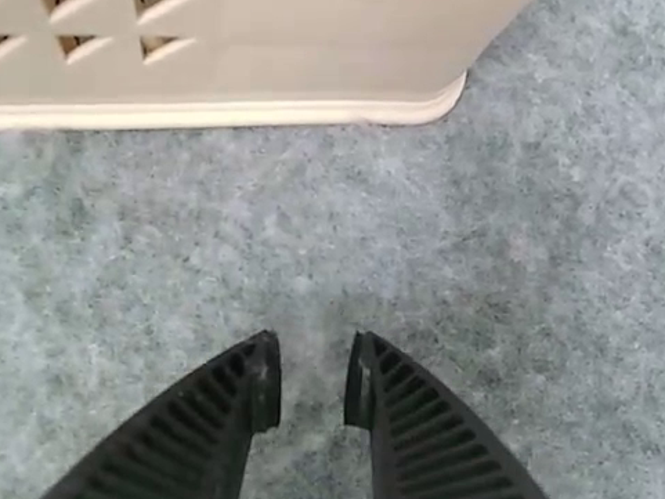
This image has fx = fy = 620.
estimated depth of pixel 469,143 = 17.2 cm
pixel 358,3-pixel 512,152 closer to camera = pixel 358,3
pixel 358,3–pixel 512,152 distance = 7.5 cm
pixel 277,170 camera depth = 15.8 cm
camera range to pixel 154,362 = 14.2 cm
